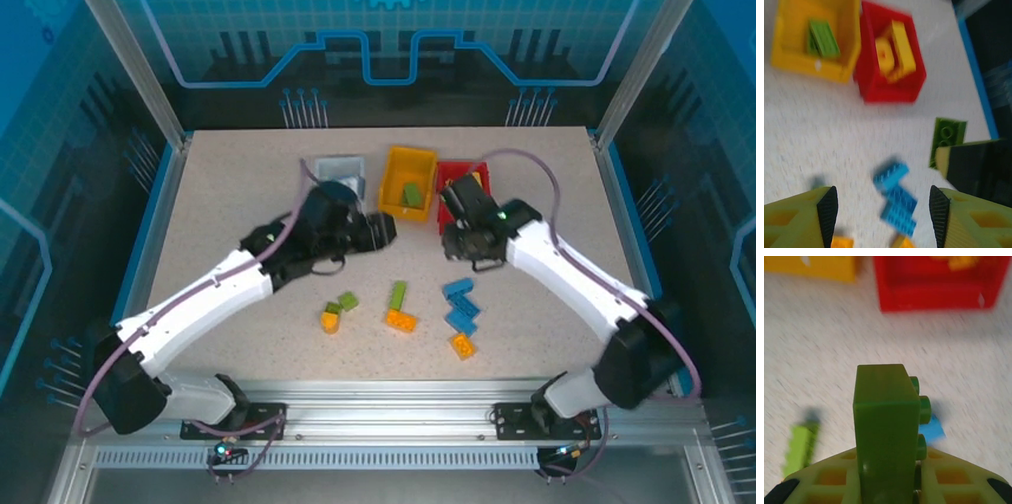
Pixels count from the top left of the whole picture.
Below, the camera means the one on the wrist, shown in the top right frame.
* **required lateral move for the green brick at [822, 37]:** left
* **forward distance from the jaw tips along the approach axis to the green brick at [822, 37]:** 294 millimetres
